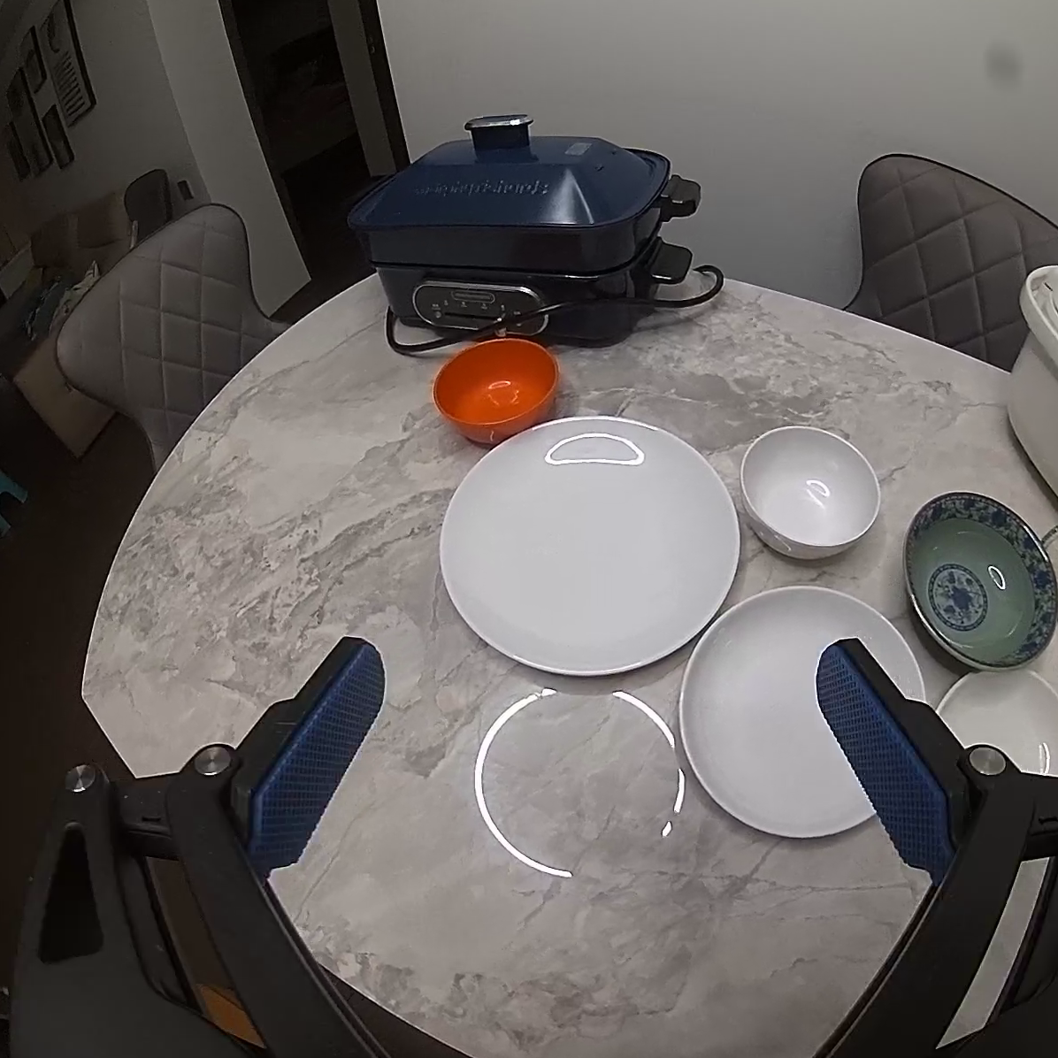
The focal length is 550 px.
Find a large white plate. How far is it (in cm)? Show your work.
Pixel: (590, 540)
Edges: (440, 546), (739, 546)
Size in the image = 739 − 440 = 299 px
Physical size ≈ 22.7 cm
Distance = focal length × physical size ÷ size in the image = 550 × 22.7 ÷ 299 = 41.8 cm
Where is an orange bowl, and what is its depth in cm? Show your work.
Pixel: (496, 388)
Edges: (443, 415), (554, 359)
Size in the image = √((554 − 443)² + (415 − 359)²) = 124 px
Physical size ≈ 10.8 cm
Distance = focal length × physical size ÷ size in the image = 550 × 10.8 ÷ 124 = 47.9 cm
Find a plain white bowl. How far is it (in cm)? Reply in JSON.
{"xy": [811, 493], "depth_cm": 42.2}
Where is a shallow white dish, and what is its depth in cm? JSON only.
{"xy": [1013, 712], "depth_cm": 29.9}
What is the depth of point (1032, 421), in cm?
38.4
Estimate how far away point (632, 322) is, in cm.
54.0
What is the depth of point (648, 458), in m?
0.450
